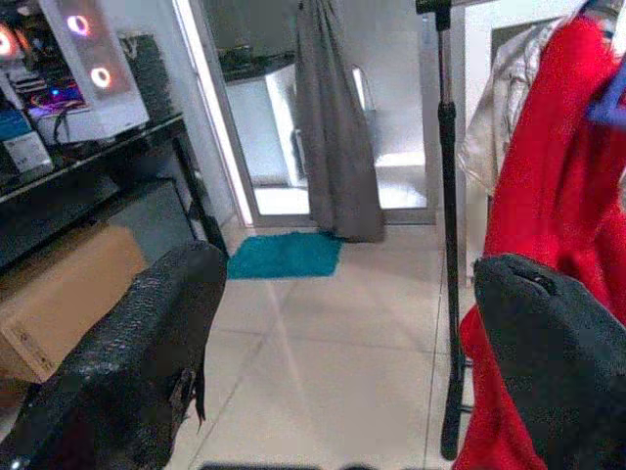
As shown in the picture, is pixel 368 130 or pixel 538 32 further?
pixel 368 130

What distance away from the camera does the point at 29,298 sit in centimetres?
95.5

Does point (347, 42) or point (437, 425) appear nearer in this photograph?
point (437, 425)

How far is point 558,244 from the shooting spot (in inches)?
9.38

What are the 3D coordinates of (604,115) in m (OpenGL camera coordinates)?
(0.139, 0.058, -0.187)

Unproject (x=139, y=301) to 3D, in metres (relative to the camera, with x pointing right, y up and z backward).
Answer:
(-0.031, -0.011, -0.067)

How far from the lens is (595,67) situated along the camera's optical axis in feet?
0.62

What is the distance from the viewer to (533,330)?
0.245 feet

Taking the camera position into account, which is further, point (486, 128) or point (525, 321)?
point (486, 128)

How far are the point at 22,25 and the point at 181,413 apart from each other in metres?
1.47

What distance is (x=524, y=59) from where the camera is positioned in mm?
610

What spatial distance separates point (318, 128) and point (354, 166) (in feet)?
0.59

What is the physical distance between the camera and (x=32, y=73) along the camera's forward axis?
117.8cm

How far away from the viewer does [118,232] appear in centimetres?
117.1

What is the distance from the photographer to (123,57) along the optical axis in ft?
3.74

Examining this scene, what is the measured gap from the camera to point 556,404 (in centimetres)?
6.9

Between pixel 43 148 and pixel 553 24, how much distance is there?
3.802 ft

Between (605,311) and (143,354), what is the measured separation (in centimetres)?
7.9

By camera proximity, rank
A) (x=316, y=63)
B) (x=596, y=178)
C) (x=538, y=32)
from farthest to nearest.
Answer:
(x=316, y=63) → (x=538, y=32) → (x=596, y=178)

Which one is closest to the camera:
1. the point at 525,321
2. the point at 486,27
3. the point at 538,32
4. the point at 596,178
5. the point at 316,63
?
the point at 525,321

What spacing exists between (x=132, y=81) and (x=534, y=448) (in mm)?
1340

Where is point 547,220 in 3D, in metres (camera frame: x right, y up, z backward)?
(0.135, 0.008, -0.229)

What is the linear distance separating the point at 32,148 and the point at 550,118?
1.18 m
